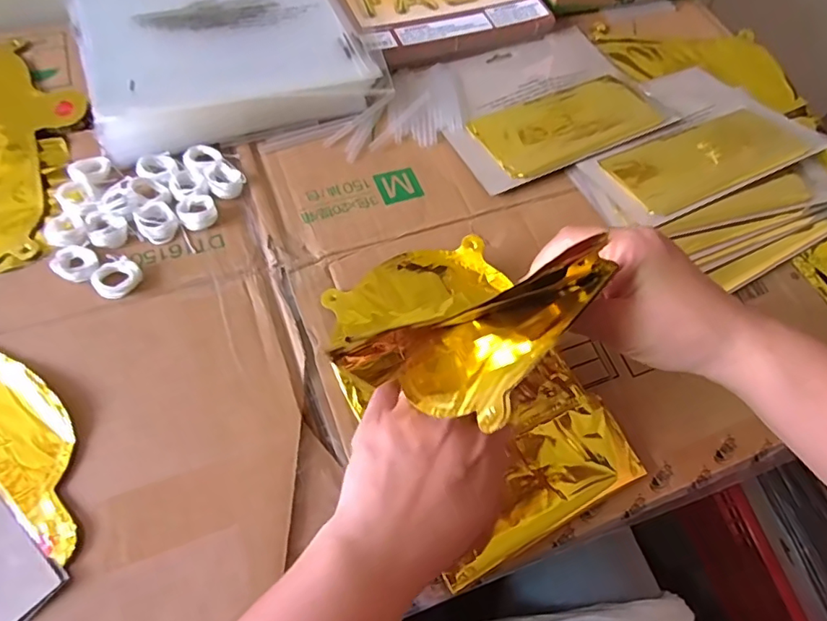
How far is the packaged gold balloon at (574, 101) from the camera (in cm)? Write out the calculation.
Endpoints: (445, 136), (675, 115)
Physical size ~ 20.4 cm
Apparent size = sqrt((675 - 445)**2 + (136 - 115)**2) = 231 px
Focal length ~ 540 px
Distance = focal length * physical size / apparent size = 540 * 20.4 / 231 = 47.7 cm
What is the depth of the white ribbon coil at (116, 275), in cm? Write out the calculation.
Endpoints: (98, 294), (136, 263)
Physical size ~ 3.4 cm
Apparent size = sqrt((136 - 98)**2 + (294 - 263)**2) = 49 px
Distance = focal length * physical size / apparent size = 540 * 3.4 / 49 = 37.5 cm
